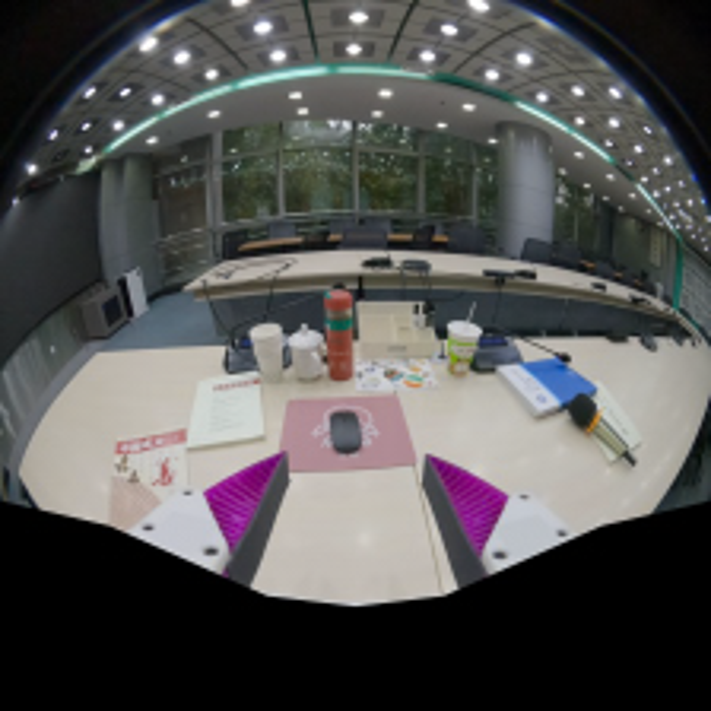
Query: How far off is point x=484, y=461 from whoever took this picture?
Result: The depth is 47.0 centimeters.
Query: what is distance of point x=198, y=468 to the camera
Result: Maybe 44.8 centimeters.
Query: Please estimate how far point x=484, y=461 lies from point x=547, y=404.
Result: The distance is about 25.0 centimeters.
Query: Which object lies further away from the lens, point x=226, y=144 or point x=350, y=328?
Result: Point x=226, y=144 is further.
